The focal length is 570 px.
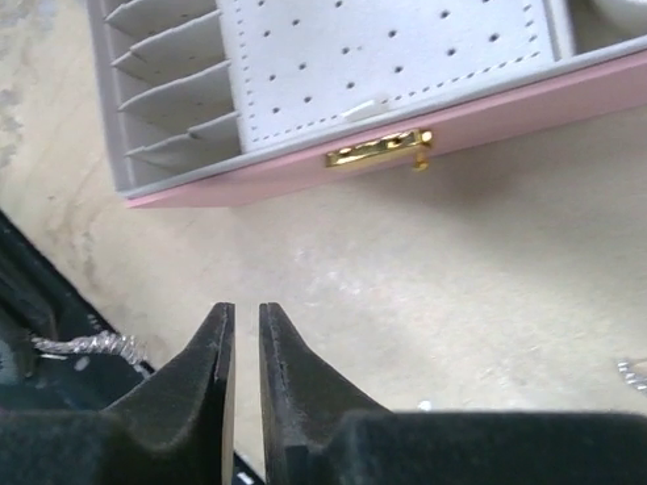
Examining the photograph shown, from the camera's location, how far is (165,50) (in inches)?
9.17

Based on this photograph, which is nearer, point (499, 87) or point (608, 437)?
point (608, 437)

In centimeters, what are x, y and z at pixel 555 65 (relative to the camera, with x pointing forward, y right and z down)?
(16.0, 6.0, -4.7)

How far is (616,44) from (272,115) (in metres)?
0.104

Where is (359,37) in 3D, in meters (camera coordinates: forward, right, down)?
(0.189, 0.011, -0.066)

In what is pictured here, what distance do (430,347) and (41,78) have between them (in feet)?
1.025

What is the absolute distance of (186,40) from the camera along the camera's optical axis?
227 millimetres

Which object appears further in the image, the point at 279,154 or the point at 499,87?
the point at 279,154

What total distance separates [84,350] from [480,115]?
0.972ft

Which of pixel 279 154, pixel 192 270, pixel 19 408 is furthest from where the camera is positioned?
pixel 19 408

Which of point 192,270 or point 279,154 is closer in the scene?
point 279,154

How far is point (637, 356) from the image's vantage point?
9.08 inches

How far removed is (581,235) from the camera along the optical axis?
0.237 meters

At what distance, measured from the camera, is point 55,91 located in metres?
0.370

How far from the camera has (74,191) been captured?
1.202 ft

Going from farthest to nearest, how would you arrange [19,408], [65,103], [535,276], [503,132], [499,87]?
[19,408] > [65,103] > [535,276] > [503,132] > [499,87]

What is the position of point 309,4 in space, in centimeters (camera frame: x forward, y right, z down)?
(19.7, -0.5, -8.1)

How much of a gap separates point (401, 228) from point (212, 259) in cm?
11.1

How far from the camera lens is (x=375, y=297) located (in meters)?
0.276

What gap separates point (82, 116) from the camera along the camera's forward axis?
360 mm

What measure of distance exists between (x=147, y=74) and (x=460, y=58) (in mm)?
138

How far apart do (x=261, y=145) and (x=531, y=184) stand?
0.114 meters

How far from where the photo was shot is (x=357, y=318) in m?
0.281
